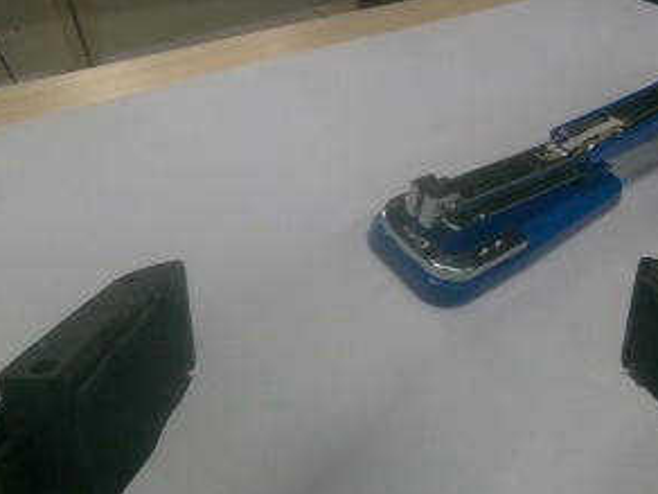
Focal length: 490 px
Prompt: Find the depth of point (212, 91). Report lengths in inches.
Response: 12.6

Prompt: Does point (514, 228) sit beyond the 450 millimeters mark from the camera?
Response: No

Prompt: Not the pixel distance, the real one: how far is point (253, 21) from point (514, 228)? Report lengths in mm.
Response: 1539

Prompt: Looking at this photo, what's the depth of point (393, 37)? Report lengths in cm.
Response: 39.1

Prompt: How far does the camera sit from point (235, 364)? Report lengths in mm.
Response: 177

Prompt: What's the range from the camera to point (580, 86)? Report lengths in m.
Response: 0.339

